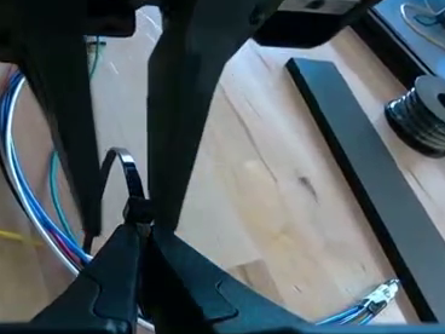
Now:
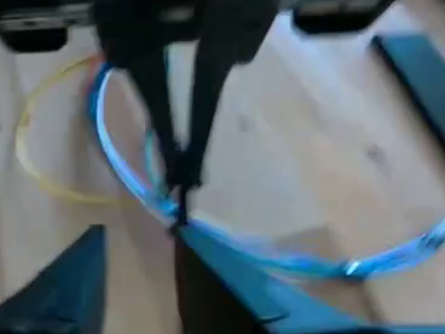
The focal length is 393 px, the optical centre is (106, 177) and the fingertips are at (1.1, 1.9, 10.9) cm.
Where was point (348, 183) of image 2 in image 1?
[280, 210]
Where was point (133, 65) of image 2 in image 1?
[31, 54]
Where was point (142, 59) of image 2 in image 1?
[48, 45]
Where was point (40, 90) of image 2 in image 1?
out of view
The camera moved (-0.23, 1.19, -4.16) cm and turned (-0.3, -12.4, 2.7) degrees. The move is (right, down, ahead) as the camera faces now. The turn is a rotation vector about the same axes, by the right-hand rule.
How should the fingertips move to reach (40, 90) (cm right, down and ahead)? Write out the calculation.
Same point in image 1: out of view, so can't triangulate
Depth ≈ 30.1 cm
Right of the camera = (x - centre x) · depth / focal length = (40 - 106) · 30.1 / 393 = -5.1 cm
Down from the camera = (y - centre y) · depth / focal length = (90 - 177) · 30.1 / 393 = -6.7 cm
From the fingertips = (right, down, depth) - fingertips = (-5.1, -6.7, 30.1) - (1.1, 1.9, 10.9) = (-6.2, -8.6, 19.2) cm
Between the fingers? no
